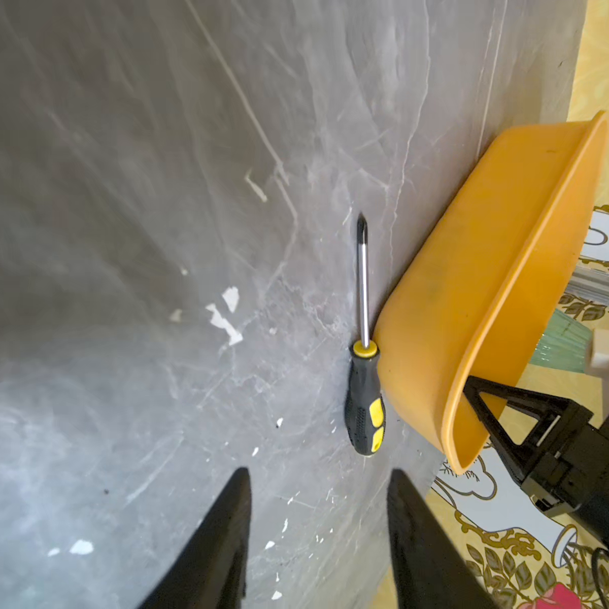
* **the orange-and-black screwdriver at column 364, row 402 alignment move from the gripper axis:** 3.2 cm to the right and 6.9 cm down
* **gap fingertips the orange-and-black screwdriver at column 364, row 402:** 12.9 cm
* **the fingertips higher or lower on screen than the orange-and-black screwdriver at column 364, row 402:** lower
